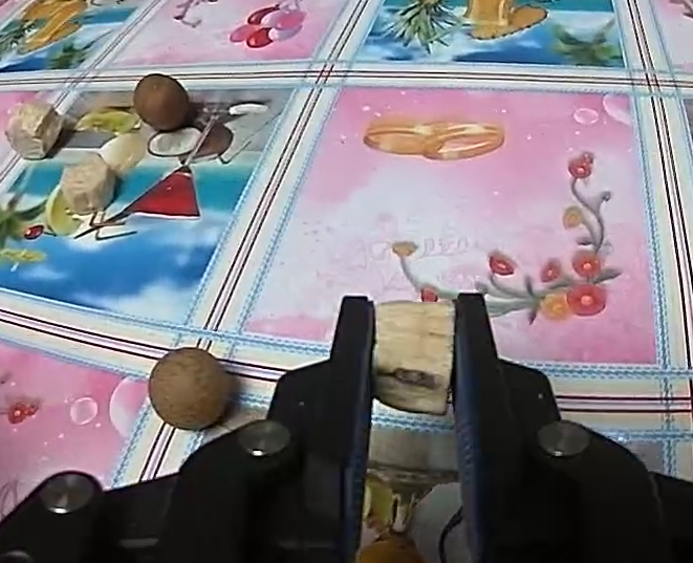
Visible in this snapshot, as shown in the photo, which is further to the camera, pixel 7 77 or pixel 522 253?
pixel 7 77

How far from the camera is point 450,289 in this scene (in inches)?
7.65

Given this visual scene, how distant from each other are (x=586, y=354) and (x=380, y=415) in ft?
0.19

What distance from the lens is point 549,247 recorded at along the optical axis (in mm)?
198

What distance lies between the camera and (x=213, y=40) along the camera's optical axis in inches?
12.70

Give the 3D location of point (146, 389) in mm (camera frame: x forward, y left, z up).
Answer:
(189, 61, -34)

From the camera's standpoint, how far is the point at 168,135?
271 mm

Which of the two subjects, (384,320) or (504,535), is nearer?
(504,535)

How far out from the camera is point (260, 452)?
0.267 ft

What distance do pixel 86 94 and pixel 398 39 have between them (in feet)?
0.54

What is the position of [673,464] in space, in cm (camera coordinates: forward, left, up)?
(14.5, -8.0, -5.0)

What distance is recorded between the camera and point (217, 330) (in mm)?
200

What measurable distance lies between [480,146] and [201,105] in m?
0.13

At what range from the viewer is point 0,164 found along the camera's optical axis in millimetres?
282

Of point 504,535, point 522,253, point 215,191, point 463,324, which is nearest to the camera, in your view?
point 504,535

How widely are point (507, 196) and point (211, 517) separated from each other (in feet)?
0.56

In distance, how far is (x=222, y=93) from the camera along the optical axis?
283 millimetres

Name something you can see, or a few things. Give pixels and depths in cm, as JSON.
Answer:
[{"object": "pale cube", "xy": [413, 355], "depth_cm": 11.6}]
